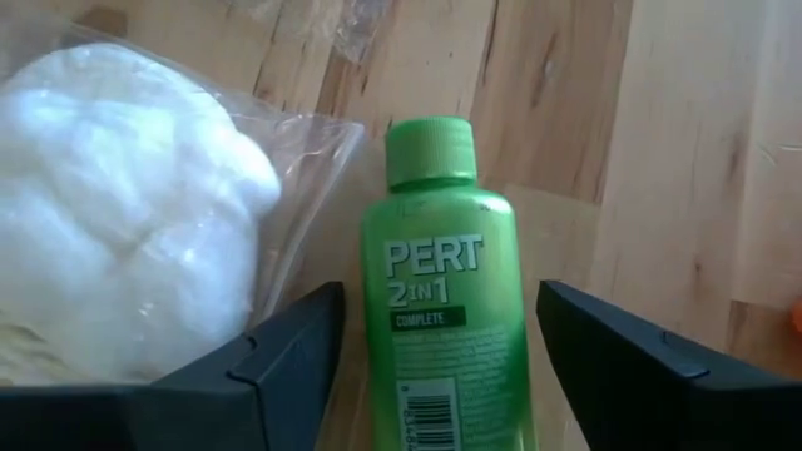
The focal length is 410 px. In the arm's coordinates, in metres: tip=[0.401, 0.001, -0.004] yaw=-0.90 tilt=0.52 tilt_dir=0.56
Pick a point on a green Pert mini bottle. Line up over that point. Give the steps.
Green Pert mini bottle: at (439, 312)
Where the gripper would land: (448, 293)
Offset right in the image ≈ -0.006 m
Offset up in the image ≈ -0.004 m
Image right, in the arm's axes = (cos(yaw), sin(yaw)) = (cos(-0.90), sin(-0.90)) = (0.622, -0.783)
Image up, in the arm's axes = (-sin(yaw), cos(yaw)) = (0.783, 0.622)
Move = offset right × image right + offset up × image up = -0.006 × (0.622, -0.783) + (-0.004) × (0.783, 0.622) = (-0.007, 0.002) m
New position = tip + move = (0.401, 0.001) + (-0.007, 0.002) = (0.394, 0.003) m
Length of the move = √((-0.007)² + 0.002²) = 0.007 m
Lined up before moving (within 0.02 m)? 0.007 < 0.02, so yes
